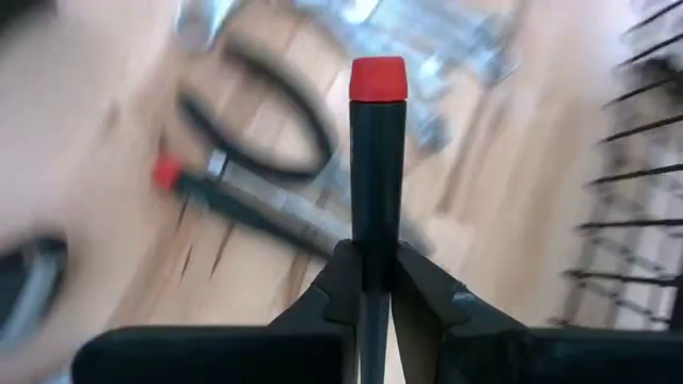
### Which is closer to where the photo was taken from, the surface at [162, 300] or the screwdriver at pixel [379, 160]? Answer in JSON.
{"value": "screwdriver at pixel [379, 160]"}

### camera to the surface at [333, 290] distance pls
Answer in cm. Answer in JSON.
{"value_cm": 7.0}

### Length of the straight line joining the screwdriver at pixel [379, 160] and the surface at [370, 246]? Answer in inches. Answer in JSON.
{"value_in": 0.9}

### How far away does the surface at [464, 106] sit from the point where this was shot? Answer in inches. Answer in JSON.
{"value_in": 8.8}

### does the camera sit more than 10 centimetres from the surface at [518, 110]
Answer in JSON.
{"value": true}

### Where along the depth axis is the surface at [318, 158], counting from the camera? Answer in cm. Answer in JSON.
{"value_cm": 18.4}

